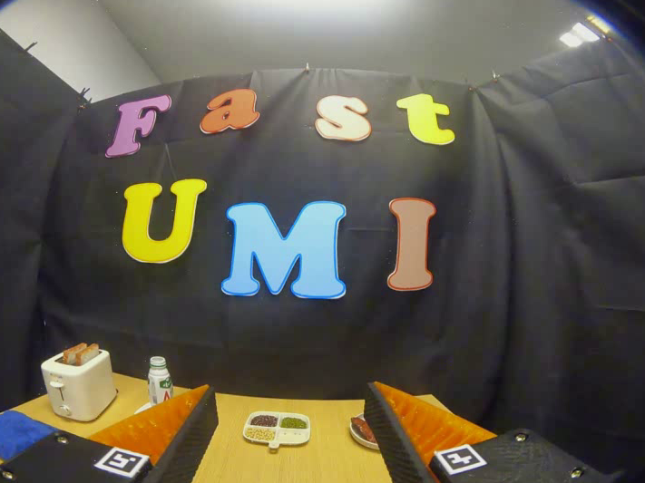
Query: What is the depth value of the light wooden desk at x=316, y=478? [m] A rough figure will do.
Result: 0.37 meters or so.
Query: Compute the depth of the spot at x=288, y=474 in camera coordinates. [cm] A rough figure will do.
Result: The depth is 38 centimeters.
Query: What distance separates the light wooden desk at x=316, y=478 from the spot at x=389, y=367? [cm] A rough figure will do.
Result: I get 47 centimeters.
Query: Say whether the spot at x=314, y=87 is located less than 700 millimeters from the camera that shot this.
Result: nope
